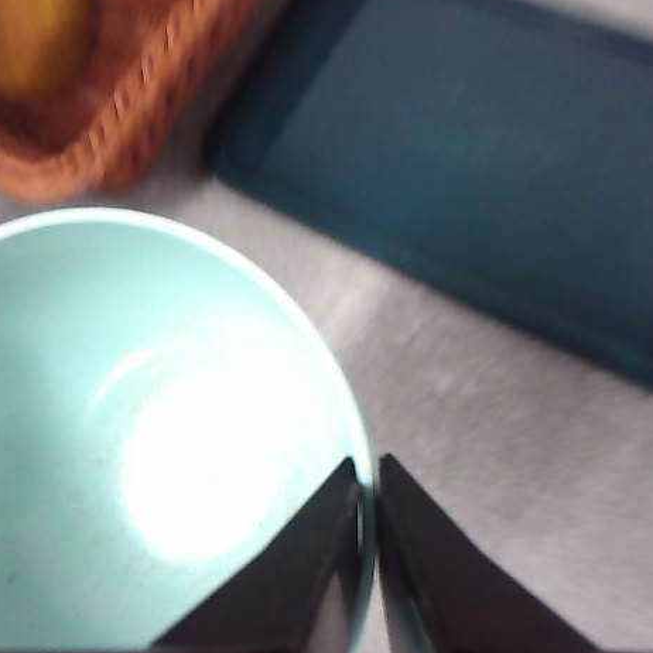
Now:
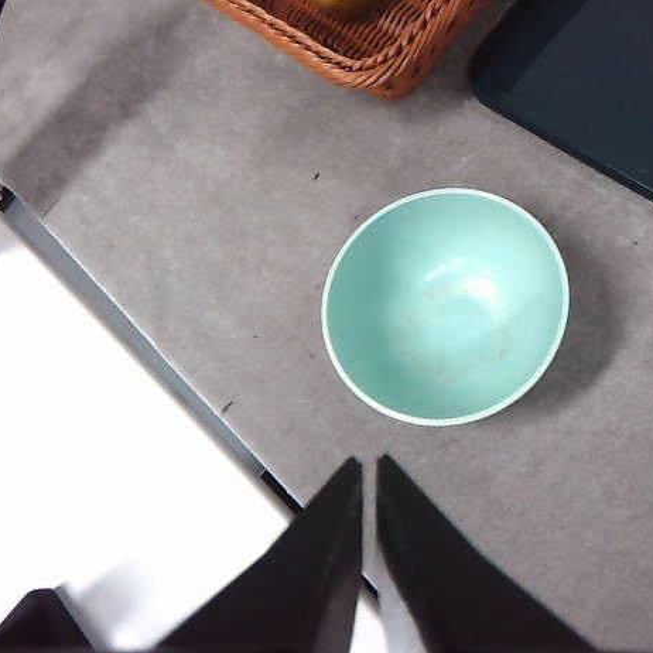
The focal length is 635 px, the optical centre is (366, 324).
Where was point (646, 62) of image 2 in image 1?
[395, 124]
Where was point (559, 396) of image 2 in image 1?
hidden
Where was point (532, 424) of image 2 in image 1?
hidden
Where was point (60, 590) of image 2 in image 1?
out of view
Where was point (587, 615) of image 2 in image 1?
out of view
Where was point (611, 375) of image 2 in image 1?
hidden
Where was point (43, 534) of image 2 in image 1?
out of view
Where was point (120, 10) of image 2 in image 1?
out of view
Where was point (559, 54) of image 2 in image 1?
[301, 121]
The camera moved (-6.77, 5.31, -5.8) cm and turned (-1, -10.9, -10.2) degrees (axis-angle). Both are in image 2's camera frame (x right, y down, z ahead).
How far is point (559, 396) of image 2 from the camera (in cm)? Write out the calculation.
In image 1: hidden, so can't triangulate
Depth by eye: about 33.3 cm
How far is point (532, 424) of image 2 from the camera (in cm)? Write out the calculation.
In image 1: hidden, so can't triangulate
Depth by eye: about 33.3 cm
